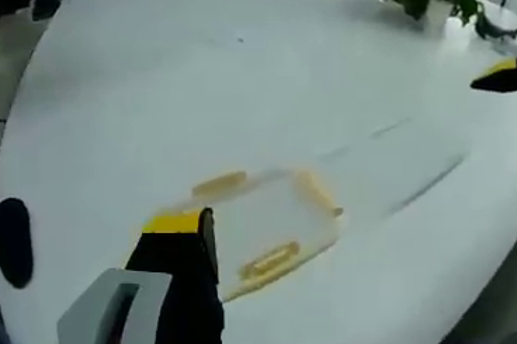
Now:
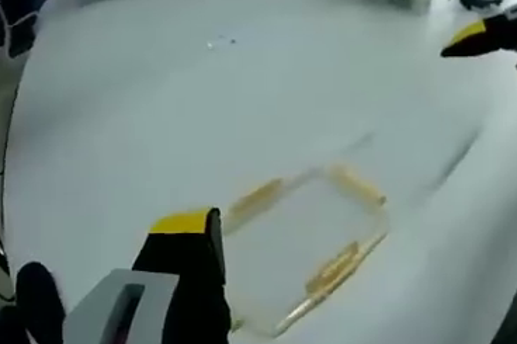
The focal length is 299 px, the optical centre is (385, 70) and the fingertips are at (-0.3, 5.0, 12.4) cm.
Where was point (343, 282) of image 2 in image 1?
[279, 278]
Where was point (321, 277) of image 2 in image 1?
[253, 267]
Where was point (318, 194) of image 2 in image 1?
[277, 194]
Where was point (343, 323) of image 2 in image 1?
[273, 315]
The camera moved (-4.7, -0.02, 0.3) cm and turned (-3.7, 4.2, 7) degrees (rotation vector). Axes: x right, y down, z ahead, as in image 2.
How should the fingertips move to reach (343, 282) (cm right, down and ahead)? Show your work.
In image 1: (279, 278)
Lens distortion: too large to triangulate
Estimated depth ≈ 20.1 cm
Right of the camera ≈ -3.5 cm
Down from the camera ≈ 17.7 cm
From the fingertips = (right, down, depth) - fingertips = (-3.5, 17.7, 20.1) - (-0.3, 5.0, 12.4) = (-3.2, 12.7, 7.7) cm
Is that point where the fingertips would close? no
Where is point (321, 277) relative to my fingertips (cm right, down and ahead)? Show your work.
In image 1: (253, 267)
Lens distortion: too large to triangulate
Estimated depth ≈ 17.9 cm
Right of the camera ≈ -4.8 cm
Down from the camera ≈ 15.3 cm
From the fingertips = (right, down, depth) - fingertips = (-4.8, 15.3, 17.9) - (-0.3, 5.0, 12.4) = (-4.5, 10.3, 5.5) cm
Is that point where the fingertips would close? no
